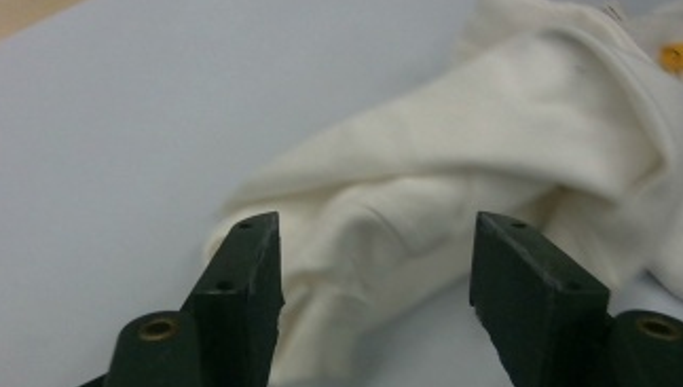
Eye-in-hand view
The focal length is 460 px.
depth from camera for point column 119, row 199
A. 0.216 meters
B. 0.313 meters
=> A
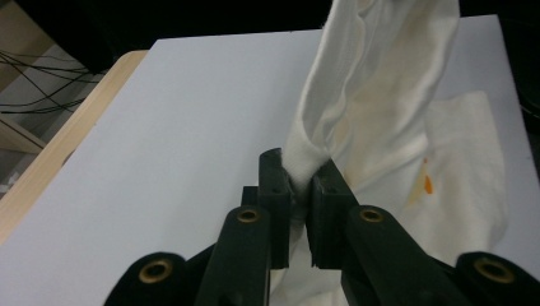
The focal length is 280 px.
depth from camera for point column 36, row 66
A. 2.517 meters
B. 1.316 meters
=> B
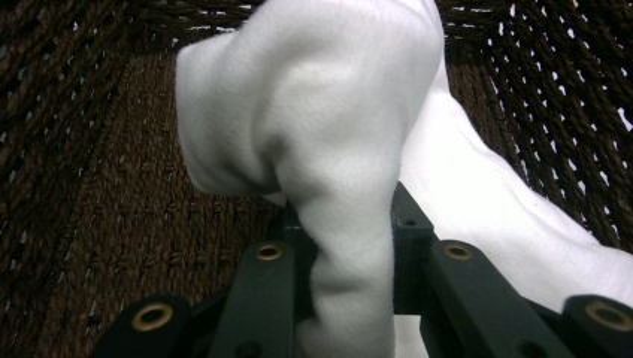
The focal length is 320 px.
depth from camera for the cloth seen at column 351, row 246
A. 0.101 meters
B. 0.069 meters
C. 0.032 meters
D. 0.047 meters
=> B
